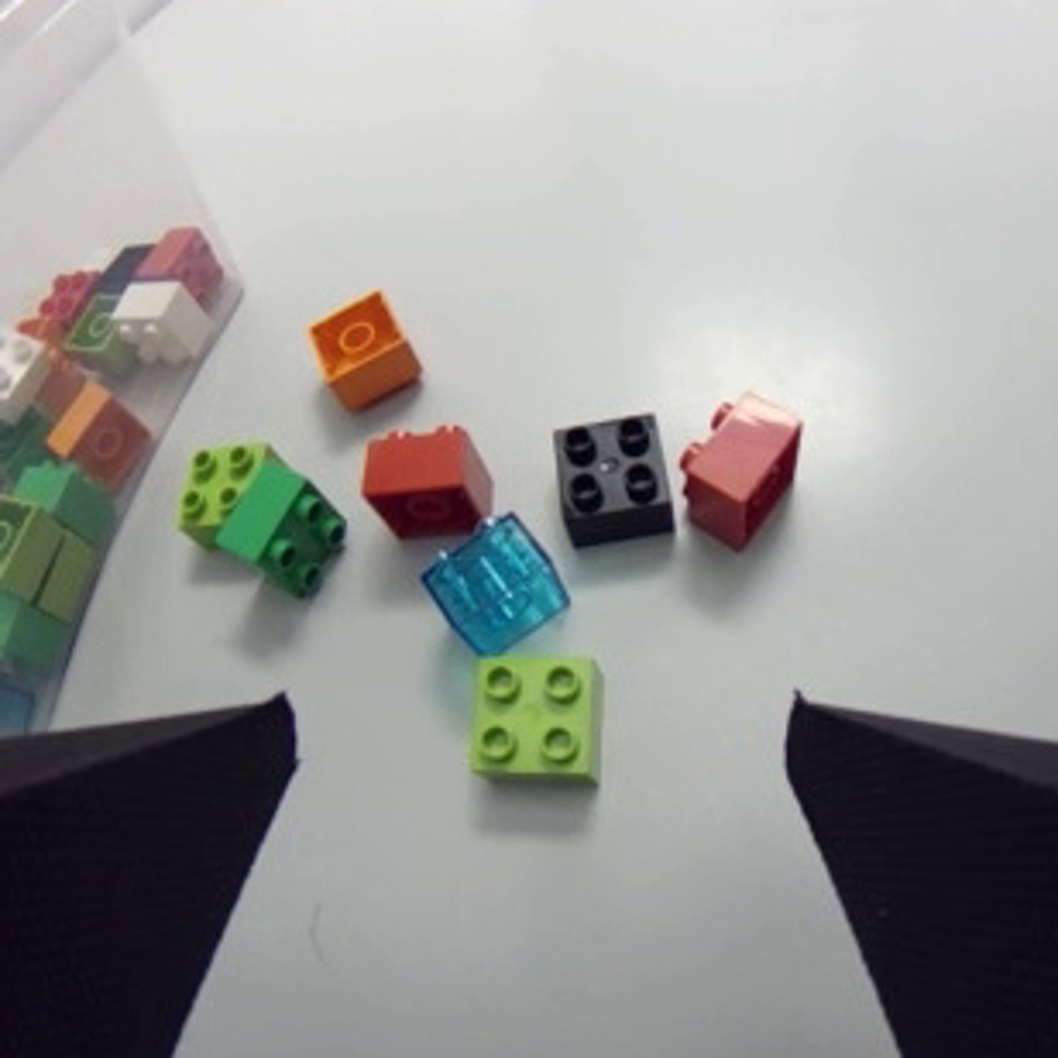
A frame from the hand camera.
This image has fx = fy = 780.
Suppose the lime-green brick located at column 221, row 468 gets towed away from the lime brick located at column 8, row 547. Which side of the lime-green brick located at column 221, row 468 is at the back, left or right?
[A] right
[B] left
B
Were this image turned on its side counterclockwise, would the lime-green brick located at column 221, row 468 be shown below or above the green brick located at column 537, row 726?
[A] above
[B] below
B
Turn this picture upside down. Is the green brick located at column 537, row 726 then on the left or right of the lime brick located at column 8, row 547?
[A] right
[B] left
B
